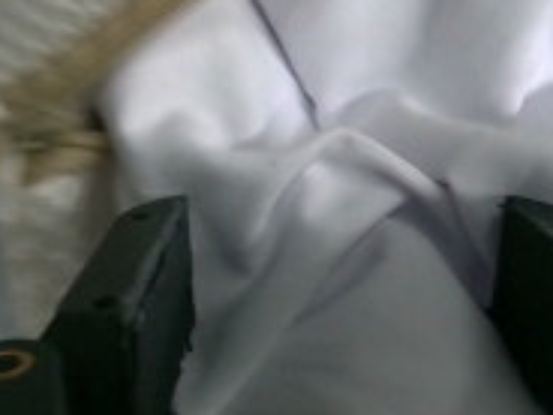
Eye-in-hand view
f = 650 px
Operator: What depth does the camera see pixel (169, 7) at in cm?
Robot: approx. 9.5 cm
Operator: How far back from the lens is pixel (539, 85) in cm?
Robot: approx. 10.9 cm
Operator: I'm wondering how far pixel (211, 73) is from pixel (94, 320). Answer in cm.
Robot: approx. 4.7 cm
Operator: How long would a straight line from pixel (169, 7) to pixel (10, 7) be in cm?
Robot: approx. 2.4 cm
